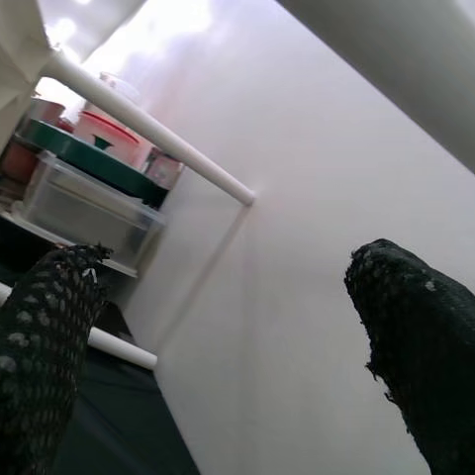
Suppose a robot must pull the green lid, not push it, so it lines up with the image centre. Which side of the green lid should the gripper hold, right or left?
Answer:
right
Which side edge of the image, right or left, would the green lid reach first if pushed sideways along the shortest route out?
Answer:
left
